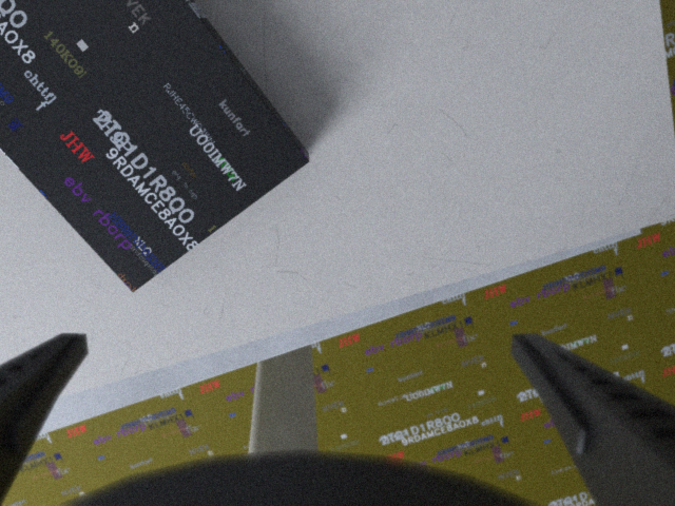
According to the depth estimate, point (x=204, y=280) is 403 mm from the camera.
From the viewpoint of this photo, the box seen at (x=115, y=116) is 340 mm away.
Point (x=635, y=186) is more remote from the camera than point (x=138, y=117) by 60 mm.
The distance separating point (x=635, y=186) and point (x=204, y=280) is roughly 270 mm.
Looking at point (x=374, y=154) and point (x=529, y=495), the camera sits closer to point (x=374, y=154).
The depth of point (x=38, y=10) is 319 mm.
